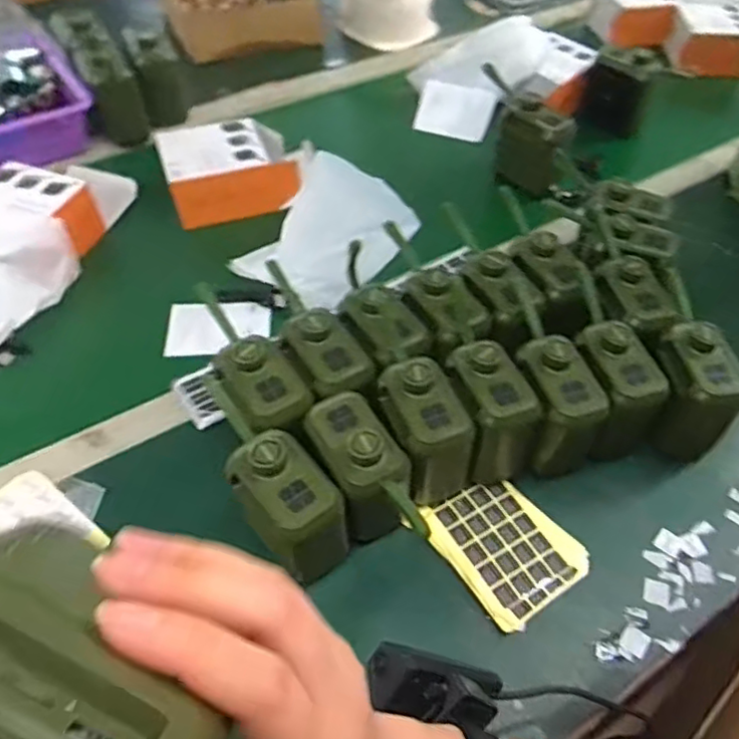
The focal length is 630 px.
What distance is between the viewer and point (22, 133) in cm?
79.5

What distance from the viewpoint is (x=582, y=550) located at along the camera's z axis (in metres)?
0.489

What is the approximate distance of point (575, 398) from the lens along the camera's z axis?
18.91 inches

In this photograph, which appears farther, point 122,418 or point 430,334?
point 122,418

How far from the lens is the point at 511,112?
2.577ft

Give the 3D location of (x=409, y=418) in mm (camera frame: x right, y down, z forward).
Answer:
(31, 38, 466)

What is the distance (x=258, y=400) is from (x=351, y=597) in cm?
17.0

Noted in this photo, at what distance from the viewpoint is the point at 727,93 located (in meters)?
1.014

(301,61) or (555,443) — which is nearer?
(555,443)

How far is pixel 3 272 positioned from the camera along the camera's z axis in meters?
0.625

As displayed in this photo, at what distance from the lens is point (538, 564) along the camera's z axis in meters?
0.476

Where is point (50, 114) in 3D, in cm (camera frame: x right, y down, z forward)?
(-36.0, -28.5, 79.3)

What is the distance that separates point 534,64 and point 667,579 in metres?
0.703

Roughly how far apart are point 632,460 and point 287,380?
0.307 meters

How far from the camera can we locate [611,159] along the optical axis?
0.843m

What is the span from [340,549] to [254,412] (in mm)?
124

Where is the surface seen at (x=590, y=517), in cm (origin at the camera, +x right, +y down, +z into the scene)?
(19.0, 12.8, 51.0)

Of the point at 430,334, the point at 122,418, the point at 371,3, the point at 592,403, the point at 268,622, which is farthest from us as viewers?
the point at 371,3

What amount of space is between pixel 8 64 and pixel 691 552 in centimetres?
93.5

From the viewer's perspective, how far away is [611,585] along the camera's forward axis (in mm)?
468

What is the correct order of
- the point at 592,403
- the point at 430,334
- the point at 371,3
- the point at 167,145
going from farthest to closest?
the point at 371,3 → the point at 167,145 → the point at 430,334 → the point at 592,403

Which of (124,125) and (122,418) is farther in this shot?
(124,125)

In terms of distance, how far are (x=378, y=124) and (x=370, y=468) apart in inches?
28.43
